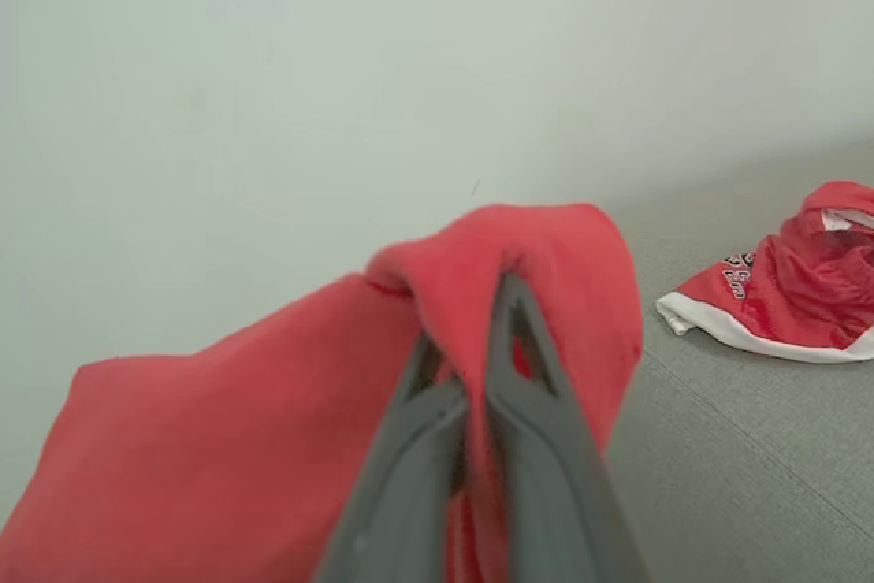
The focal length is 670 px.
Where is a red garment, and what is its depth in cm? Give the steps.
Pixel: (813, 300)
Endpoints: (781, 229), (871, 358)
Size in the image = sqrt((871 - 781)^2 + (358 - 229)^2) = 157 px
Real size: about 12.8 cm
Distance from the camera = focal length * real size / size in the image = 670 * 12.8 / 157 = 54.6 cm
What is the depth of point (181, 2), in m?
0.485
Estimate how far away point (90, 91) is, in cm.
47.7
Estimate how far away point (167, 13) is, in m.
0.484
